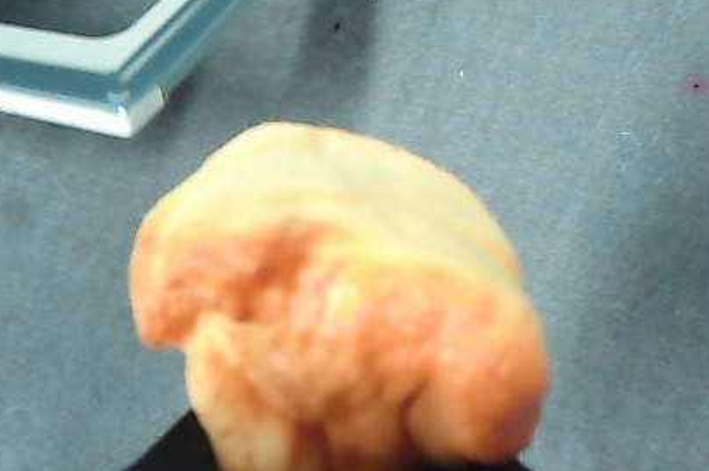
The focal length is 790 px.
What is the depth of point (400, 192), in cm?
9.3
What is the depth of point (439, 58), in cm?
34.7
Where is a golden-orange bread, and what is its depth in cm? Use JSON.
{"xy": [334, 285], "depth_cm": 7.8}
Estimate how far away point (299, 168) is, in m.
0.09
